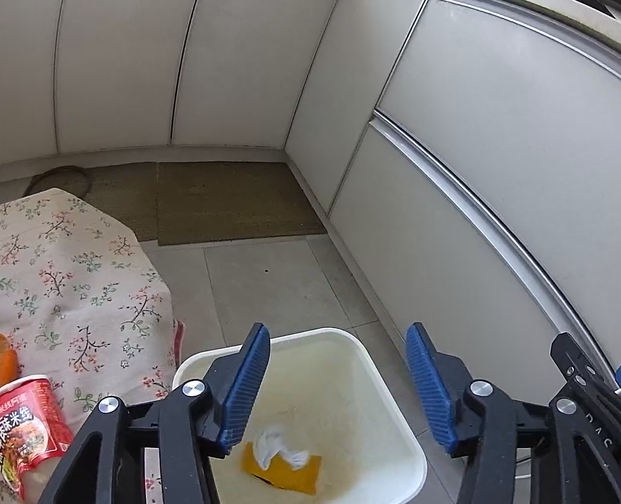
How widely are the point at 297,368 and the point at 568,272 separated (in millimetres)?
382

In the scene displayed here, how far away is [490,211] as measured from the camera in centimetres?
39.7

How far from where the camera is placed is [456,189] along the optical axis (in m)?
0.45

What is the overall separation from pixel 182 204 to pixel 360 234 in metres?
0.51

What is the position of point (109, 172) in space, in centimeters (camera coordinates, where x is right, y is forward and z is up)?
(-66.0, 80.5, 25.5)

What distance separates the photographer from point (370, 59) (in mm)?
592

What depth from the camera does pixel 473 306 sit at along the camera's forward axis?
1.420 ft

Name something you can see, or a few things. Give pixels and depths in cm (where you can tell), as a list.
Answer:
- yellow packet (290, 472): 38.3 cm
- crumpled white tissue (273, 443): 41.3 cm
- orange scrap (3, 356)
- floral cloth (78, 289)
- white bin (389, 490): 26.8 cm
- white cabinets (124, 57): 58.0 cm

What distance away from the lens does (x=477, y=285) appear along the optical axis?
1.394 ft

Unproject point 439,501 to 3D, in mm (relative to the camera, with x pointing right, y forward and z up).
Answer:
(245, 414, -506)

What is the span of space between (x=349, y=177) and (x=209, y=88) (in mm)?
505

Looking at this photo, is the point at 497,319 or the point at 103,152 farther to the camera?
the point at 103,152

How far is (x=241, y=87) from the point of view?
0.81 m

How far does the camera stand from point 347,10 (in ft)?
2.10

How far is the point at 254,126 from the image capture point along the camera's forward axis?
0.93 meters

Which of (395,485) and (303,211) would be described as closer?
(395,485)

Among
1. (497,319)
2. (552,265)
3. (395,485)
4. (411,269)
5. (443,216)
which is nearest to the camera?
(395,485)

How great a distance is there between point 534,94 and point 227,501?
73.9 centimetres
